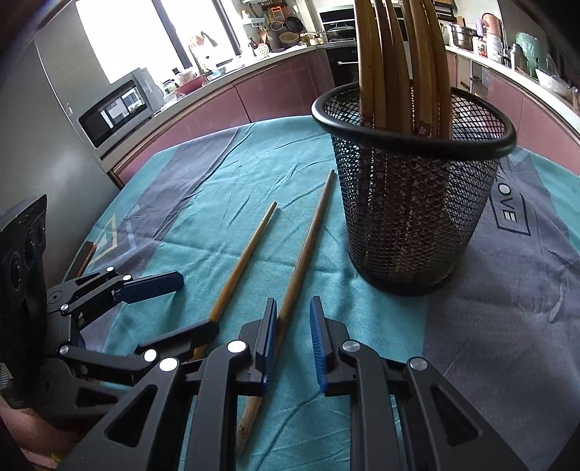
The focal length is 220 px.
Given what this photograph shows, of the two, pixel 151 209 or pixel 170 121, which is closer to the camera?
pixel 151 209

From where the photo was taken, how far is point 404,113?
8.7 centimetres

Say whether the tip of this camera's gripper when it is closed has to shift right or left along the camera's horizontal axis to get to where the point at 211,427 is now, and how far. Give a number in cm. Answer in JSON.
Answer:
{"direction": "left", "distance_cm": 2.2}

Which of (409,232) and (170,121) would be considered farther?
(170,121)

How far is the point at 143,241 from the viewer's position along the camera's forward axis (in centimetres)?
23.0

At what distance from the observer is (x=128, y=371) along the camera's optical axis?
0.075 m

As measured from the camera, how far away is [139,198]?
1.050 ft

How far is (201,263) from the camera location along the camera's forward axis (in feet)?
0.585

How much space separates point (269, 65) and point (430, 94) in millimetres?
1450

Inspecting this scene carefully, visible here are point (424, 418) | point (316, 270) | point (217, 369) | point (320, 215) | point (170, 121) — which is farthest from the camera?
point (170, 121)

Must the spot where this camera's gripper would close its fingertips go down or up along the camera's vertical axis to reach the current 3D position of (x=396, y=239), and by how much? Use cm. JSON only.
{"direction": "up", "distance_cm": 4.1}

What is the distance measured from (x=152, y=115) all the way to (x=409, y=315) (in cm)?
104.9

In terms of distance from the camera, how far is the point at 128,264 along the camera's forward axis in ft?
0.692

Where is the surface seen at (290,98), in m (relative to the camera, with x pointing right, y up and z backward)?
(-0.012, 1.074, -1.307)

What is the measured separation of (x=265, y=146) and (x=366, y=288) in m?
0.228

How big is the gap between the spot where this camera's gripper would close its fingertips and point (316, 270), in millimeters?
32

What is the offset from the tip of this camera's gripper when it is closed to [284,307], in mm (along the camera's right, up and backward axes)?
(-6, 2, -1)

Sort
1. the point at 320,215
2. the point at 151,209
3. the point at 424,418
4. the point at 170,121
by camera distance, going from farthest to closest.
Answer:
the point at 170,121
the point at 151,209
the point at 320,215
the point at 424,418

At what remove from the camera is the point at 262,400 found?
104 mm

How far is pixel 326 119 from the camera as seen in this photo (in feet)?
0.215

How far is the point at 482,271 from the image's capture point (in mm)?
104

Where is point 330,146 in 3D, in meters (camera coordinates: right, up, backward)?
(0.043, 0.116, -0.228)

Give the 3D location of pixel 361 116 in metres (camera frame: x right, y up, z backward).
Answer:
(0.036, 0.070, -0.096)

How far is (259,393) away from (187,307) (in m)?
0.114

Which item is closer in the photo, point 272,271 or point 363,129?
point 363,129

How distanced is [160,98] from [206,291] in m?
1.043

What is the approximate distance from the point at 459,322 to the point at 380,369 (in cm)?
7.1
